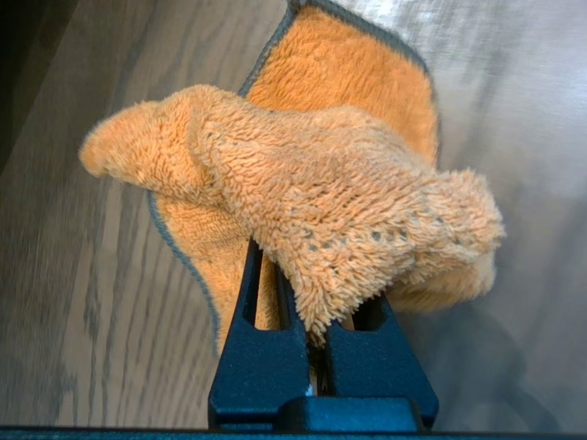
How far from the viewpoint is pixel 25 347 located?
225 mm

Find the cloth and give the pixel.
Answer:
(328, 183)

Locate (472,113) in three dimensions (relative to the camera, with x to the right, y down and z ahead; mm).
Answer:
(50, -30, 114)

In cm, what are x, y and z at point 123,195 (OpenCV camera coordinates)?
(-7.7, -1.1, 17.3)

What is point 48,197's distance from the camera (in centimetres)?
19.8

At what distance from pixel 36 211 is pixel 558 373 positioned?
23.7 centimetres

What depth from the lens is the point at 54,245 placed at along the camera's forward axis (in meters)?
0.200

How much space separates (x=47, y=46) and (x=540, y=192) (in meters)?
0.217

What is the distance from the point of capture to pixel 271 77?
135 mm

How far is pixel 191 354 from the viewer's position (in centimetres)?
16.4

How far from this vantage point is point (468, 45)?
11.3 centimetres

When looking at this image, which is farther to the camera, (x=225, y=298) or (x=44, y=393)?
(x=44, y=393)

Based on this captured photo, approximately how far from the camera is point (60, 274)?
0.659ft

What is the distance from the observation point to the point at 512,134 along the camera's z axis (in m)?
0.110

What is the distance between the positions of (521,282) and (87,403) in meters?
0.209

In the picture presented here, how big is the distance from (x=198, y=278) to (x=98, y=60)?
0.362ft

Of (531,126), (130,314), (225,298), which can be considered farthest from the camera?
(130,314)

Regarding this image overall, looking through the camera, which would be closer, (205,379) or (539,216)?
(539,216)
